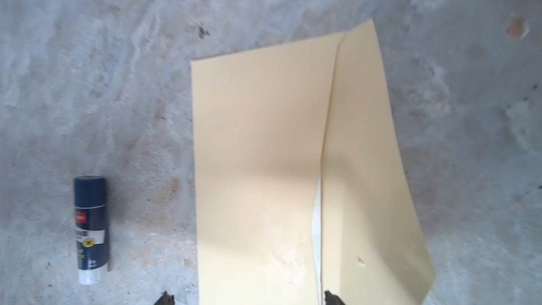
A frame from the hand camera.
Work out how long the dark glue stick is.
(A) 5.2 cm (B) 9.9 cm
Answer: B
